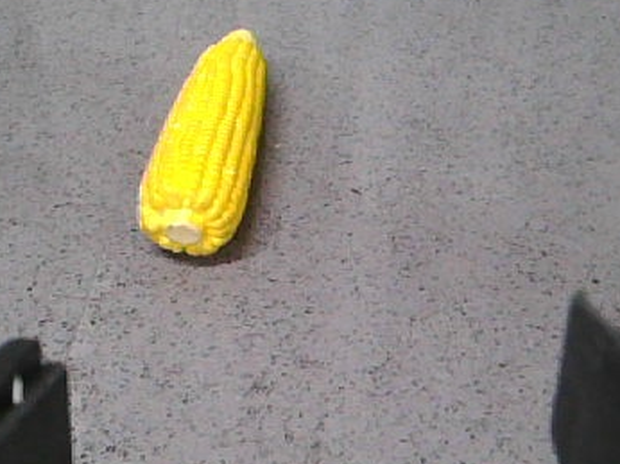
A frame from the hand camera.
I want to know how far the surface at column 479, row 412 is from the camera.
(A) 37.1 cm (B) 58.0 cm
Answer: (A) 37.1 cm
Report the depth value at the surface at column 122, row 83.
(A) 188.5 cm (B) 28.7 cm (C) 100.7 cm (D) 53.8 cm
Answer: (D) 53.8 cm
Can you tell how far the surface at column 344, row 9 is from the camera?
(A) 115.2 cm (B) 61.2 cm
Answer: (B) 61.2 cm
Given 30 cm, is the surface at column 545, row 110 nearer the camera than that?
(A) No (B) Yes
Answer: (A) No
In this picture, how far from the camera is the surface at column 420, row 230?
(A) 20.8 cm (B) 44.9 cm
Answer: (B) 44.9 cm
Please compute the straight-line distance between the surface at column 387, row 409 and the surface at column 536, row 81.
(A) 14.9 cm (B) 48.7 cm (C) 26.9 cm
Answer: (C) 26.9 cm
